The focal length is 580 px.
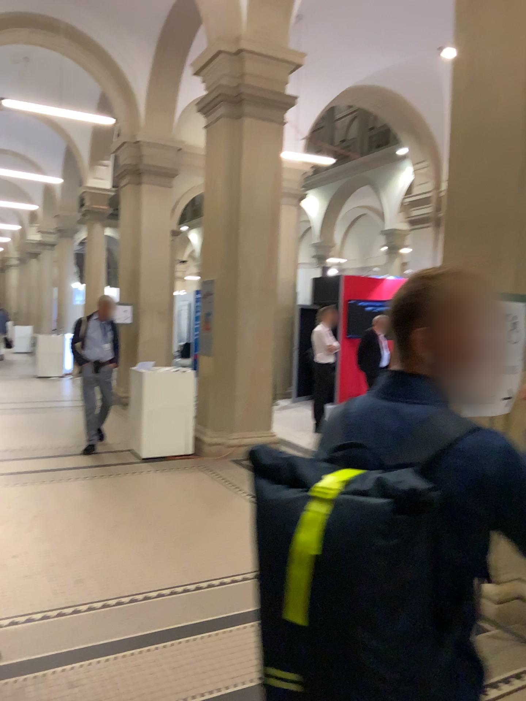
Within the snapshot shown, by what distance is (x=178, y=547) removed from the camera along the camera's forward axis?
408 centimetres

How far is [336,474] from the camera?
3.49 feet

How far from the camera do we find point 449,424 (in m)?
1.09

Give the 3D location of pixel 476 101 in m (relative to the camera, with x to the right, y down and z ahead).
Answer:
(1.24, -1.44, 3.40)

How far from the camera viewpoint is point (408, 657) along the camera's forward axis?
95 cm

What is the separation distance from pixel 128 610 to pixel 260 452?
249 cm

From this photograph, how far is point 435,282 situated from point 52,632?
9.17 ft

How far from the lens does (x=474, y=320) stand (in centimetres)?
115

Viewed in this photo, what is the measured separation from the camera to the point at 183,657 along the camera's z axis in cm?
280

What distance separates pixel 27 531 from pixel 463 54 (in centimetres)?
430

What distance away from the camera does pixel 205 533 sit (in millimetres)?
4352

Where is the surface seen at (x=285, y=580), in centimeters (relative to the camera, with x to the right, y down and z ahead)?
(4, 41, 102)

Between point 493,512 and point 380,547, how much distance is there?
0.29 metres

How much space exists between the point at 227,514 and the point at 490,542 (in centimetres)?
387

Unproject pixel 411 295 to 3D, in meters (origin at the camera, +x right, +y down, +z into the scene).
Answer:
(0.30, -0.11, 1.18)

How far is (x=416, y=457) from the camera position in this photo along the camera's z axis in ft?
3.56

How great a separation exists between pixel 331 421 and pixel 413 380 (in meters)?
0.20

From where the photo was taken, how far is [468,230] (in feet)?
11.4
